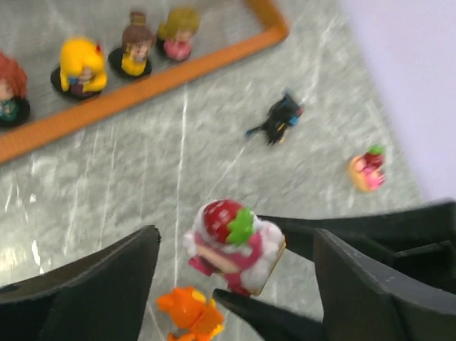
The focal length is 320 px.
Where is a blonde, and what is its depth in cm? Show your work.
Location: (183, 18)
Edge pixels: (159, 25), (200, 20)
Size in the image = √((200 - 159)² + (25 - 20)²) = 41 px
True size ≈ 4.8 cm
Depth = focal length · true size / size in the image = 320 · 4.8 / 41 = 37.5 cm
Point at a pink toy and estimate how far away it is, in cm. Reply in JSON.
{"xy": [228, 243], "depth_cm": 13.9}
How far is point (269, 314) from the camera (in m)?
0.165
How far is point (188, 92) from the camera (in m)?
0.409
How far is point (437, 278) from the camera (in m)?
0.148
